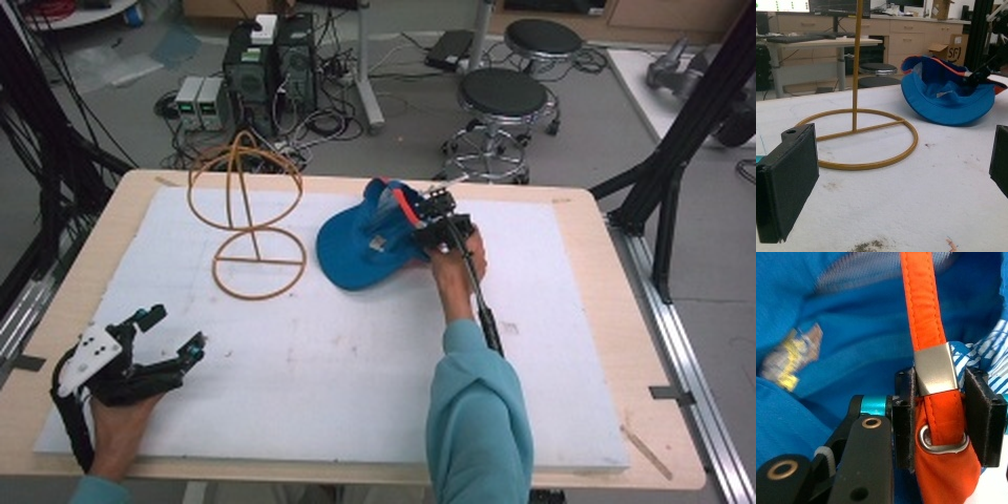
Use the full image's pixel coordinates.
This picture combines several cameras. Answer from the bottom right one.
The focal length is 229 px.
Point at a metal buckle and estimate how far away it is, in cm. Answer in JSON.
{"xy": [935, 370], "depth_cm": 9.4}
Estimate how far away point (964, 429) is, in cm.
9.4
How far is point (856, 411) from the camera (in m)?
0.079
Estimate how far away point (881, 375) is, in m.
0.130
